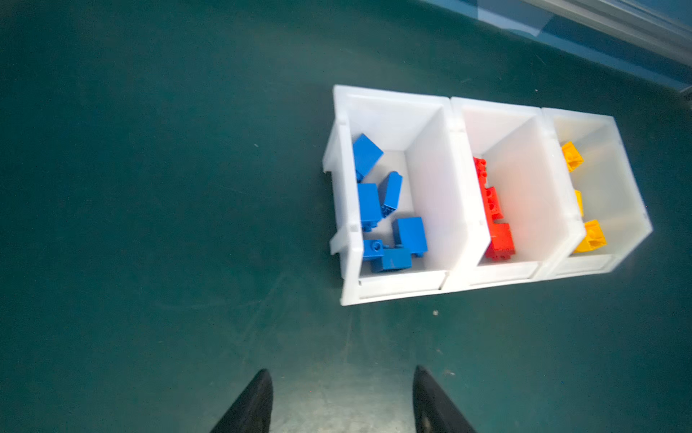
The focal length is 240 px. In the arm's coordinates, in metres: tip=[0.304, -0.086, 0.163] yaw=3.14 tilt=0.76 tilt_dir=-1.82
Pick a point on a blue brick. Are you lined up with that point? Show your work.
Blue brick: pixel (407, 227)
Spot straight below the gripper: (304, 330)
Gap right in the picture ~ 0.109 m
Gap up in the picture ~ 0.098 m
Picture right, in the arm's axes = (cos(yaw), sin(yaw)) = (cos(3.14), sin(3.14)) = (-1.000, 0.002)
Picture up, in the arm's axes = (-sin(yaw), cos(yaw)) = (-0.002, -1.000)
Move = gap right * picture right + gap up * picture up = 0.109 * (-1.000, 0.002) + 0.098 * (-0.002, -1.000) = (-0.109, -0.098) m
Target = tip + move = (0.304, -0.086) + (-0.109, -0.098) = (0.195, -0.184) m
Length of the move = sqrt((-0.109)**2 + (-0.098)**2) = 0.147 m
Lined up (within 0.02 m)? 0.147 >= 0.02, so no
